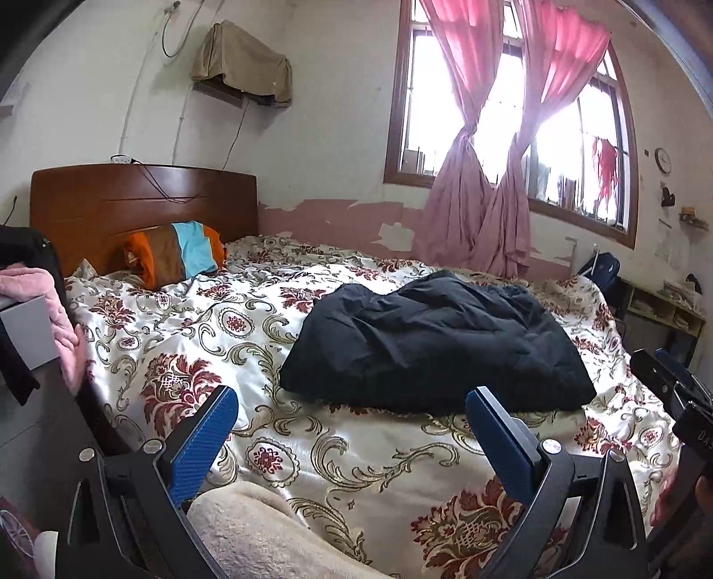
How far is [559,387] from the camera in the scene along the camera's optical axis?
32.6cm

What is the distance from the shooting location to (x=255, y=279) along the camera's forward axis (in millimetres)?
1030

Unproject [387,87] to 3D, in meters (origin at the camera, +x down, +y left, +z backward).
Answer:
(-1.351, -0.218, -1.252)

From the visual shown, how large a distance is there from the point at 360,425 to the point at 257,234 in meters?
1.642

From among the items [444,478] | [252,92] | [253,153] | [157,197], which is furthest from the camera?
[253,153]

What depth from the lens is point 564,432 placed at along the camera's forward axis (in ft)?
0.996

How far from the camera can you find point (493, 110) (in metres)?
1.125

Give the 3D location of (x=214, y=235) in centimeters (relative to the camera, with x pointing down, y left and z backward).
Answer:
(-35.2, 64.6, -115.2)

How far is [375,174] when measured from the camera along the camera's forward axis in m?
1.460

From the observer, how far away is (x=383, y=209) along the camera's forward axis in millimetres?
1509

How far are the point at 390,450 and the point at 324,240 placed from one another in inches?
59.46

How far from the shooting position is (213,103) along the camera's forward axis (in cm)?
106.9

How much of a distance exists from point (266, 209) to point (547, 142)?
6.117 feet

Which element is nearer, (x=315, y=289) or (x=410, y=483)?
(x=410, y=483)

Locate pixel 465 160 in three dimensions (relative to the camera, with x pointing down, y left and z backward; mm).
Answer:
(-815, -619, -1244)

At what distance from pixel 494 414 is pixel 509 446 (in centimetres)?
1.6

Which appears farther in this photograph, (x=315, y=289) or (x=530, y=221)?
(x=530, y=221)

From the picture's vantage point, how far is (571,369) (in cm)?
34.7

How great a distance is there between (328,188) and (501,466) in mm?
1697

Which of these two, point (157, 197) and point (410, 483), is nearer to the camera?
point (410, 483)

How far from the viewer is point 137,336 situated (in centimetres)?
48.3

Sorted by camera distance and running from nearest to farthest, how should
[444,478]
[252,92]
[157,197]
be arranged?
[444,478] < [157,197] < [252,92]

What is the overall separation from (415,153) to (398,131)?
0.557 feet
